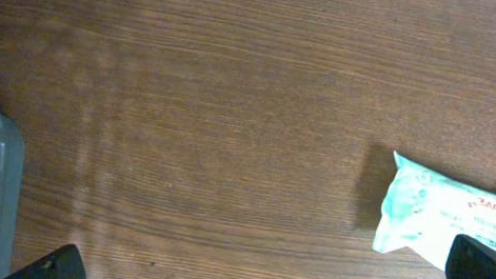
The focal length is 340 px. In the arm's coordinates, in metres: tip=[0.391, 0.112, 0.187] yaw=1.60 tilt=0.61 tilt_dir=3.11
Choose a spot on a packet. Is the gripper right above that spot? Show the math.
Packet: pixel (436, 208)
Spot straight below the gripper: (247, 216)
Offset right in the image: about 0.147 m
Offset up in the image: about 0.008 m
Image right, in the arm's axes = (cos(yaw), sin(yaw)) = (cos(1.60), sin(1.60)) = (-0.029, 1.000)
Image up, in the arm's axes = (-sin(yaw), cos(yaw)) = (-1.000, -0.029)
Move = offset right * image right + offset up * image up = 0.147 * (-0.029, 1.000) + 0.008 * (-1.000, -0.029) = (-0.012, 0.147) m
New position = tip + move = (0.391, 0.112) + (-0.012, 0.147) = (0.379, 0.259) m
Distance to move = sqrt((-0.012)^2 + 0.147^2) = 0.147 m
Lined up (within 0.02 m)? 0.147 >= 0.02, so no
